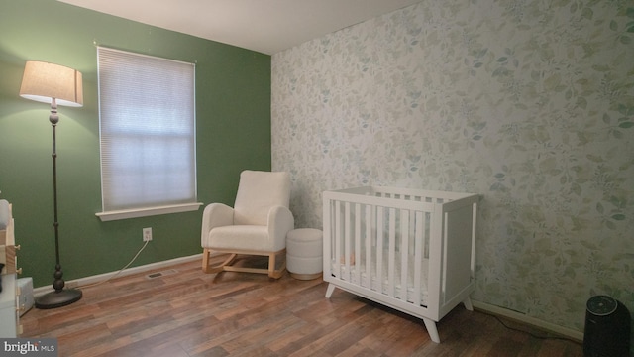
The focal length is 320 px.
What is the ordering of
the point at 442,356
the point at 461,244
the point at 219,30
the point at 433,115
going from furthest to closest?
1. the point at 219,30
2. the point at 433,115
3. the point at 461,244
4. the point at 442,356

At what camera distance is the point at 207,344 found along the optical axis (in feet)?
5.61

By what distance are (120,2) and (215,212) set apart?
1710 mm

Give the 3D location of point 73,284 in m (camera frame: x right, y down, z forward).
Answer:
(-1.86, 0.81, 2.45)

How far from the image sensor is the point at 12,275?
1.15 m

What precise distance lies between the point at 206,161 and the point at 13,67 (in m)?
1.49

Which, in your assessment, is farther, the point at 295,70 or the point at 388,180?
the point at 295,70

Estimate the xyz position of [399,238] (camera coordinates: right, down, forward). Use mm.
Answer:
(651, 472, 2520)

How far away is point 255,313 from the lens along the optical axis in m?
2.05

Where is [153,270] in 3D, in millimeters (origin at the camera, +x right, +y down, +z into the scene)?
(-1449, 810, 2830)

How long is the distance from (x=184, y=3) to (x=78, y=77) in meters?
0.90

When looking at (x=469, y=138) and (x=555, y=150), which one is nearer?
(x=555, y=150)

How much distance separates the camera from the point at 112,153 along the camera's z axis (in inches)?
102

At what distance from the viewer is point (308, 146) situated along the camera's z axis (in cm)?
325

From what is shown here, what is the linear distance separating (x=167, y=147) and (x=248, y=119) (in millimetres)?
882

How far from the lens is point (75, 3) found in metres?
2.34

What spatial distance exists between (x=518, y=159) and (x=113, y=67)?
3.01m

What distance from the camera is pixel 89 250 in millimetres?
2533

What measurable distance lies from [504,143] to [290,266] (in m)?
1.81

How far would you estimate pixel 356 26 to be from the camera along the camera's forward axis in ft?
9.00

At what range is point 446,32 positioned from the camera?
7.16ft

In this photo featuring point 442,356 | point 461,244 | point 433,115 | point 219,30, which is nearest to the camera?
point 442,356

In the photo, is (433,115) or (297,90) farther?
(297,90)
